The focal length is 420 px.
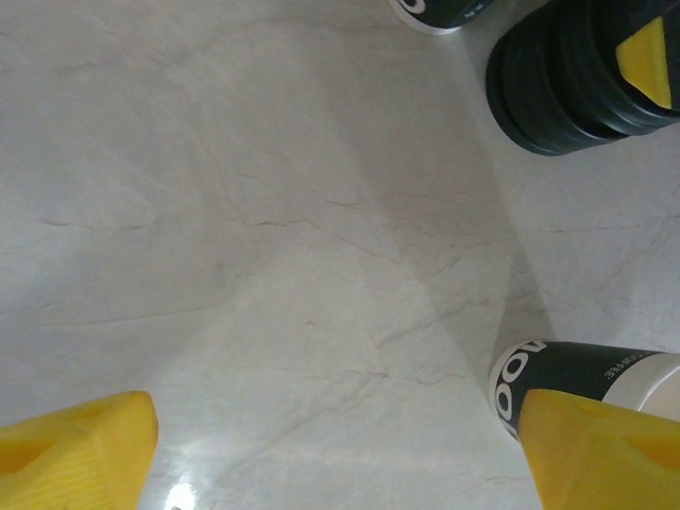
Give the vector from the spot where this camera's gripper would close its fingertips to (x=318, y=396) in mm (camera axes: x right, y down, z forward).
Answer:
(-10, 46, 148)

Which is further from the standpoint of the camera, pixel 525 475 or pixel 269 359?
pixel 525 475

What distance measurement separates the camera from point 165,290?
0.227 m

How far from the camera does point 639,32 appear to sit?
0.169 m

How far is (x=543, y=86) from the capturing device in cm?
22.1

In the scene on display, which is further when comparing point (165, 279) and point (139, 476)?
point (165, 279)

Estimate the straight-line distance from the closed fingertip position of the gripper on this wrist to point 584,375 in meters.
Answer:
0.148

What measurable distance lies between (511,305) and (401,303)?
7.4 cm

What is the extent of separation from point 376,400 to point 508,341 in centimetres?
9.2

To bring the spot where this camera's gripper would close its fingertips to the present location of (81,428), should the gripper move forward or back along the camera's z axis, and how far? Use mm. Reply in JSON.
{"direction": "back", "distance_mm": 21}

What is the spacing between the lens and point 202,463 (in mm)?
228

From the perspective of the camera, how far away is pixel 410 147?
25.5cm

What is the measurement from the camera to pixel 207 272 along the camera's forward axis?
232mm

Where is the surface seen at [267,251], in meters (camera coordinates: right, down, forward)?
(-0.038, -0.003, 0.238)

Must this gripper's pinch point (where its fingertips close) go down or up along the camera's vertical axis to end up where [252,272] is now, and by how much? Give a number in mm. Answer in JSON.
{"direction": "up", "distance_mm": 26}

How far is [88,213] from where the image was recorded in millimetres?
221

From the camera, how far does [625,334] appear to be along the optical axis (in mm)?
279

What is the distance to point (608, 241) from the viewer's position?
278mm

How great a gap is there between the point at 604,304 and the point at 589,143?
0.112 metres

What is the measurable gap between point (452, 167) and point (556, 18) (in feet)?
0.299

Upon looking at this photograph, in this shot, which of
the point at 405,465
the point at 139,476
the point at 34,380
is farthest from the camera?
the point at 405,465

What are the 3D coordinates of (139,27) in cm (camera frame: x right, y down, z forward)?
(-10.7, -12.7, 22.8)

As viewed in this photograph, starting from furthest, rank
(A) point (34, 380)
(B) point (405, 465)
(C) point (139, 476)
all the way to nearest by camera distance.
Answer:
(B) point (405, 465)
(A) point (34, 380)
(C) point (139, 476)

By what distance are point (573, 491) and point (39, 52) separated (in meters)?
0.288

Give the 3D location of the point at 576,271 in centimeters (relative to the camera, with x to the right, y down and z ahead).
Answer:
(16.0, 1.0, 27.4)

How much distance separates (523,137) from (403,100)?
0.079 meters
